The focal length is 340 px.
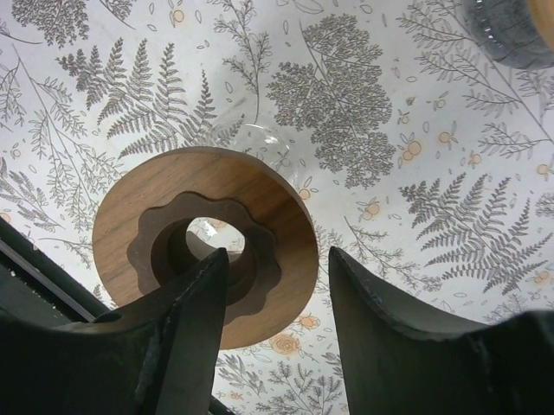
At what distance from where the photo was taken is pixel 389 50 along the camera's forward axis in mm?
244

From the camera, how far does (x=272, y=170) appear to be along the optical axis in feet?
0.46

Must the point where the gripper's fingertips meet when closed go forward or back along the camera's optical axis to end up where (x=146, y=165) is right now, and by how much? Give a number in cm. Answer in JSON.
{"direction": "back", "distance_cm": 1.8}

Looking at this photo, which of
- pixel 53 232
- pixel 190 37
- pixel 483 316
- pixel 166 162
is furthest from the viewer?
pixel 483 316

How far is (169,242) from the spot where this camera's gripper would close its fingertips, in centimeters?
5.0

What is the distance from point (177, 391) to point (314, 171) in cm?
22.4

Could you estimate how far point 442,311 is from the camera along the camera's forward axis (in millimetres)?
78

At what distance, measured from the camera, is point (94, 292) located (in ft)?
1.10

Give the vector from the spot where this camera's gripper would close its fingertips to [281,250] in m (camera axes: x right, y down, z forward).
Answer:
(0.002, -0.003, -0.005)

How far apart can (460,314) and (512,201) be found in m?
0.12

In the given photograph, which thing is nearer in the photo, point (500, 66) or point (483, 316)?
point (500, 66)

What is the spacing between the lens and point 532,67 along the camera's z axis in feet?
0.74

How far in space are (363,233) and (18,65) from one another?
1.003 ft

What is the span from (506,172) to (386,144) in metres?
0.10

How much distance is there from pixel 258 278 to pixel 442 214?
209mm

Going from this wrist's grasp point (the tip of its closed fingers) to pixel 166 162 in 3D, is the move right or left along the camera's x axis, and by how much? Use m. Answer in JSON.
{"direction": "left", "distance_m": 0.042}

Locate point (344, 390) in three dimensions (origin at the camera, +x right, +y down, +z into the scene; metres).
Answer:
(0.072, 0.202, 0.378)

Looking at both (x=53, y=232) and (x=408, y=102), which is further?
(x=53, y=232)

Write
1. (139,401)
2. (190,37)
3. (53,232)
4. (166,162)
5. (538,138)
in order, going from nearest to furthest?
(139,401)
(166,162)
(190,37)
(538,138)
(53,232)

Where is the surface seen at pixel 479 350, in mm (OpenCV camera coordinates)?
(24, 17, 41)

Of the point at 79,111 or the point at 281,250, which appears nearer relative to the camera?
the point at 281,250

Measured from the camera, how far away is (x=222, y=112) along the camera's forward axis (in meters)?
0.26

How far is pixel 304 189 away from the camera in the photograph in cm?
28.7

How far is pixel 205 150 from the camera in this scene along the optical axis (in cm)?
13.2

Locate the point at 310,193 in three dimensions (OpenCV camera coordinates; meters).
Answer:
(0.025, -0.015, 0.288)

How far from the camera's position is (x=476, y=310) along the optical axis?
331 millimetres

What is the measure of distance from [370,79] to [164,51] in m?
0.15
